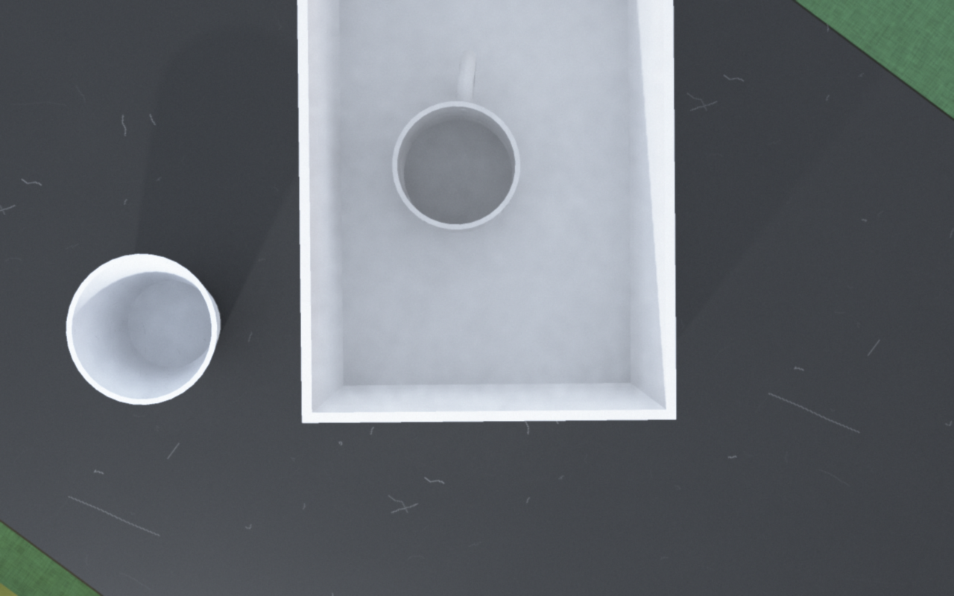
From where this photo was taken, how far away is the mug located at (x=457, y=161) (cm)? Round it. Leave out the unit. 114
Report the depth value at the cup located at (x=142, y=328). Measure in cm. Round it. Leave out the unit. 114
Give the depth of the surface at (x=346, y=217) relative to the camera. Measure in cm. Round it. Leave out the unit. 114
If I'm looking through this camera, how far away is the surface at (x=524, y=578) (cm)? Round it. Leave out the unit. 115
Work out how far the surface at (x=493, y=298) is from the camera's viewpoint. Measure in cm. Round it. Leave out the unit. 114
